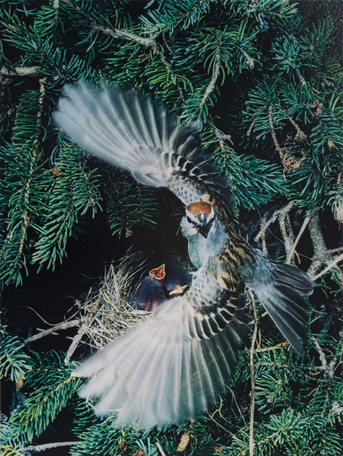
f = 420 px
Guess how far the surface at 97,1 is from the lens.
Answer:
The depth is 8.1 in.
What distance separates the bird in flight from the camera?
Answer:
Somewhere near 8.4 in.
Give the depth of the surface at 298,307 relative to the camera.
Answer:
Somewhere near 8.7 in.
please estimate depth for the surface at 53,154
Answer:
About 8.2 in from the camera.
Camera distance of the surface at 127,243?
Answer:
Close to 8.3 in.
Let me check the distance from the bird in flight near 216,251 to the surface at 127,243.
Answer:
The distance is about 1.8 in.
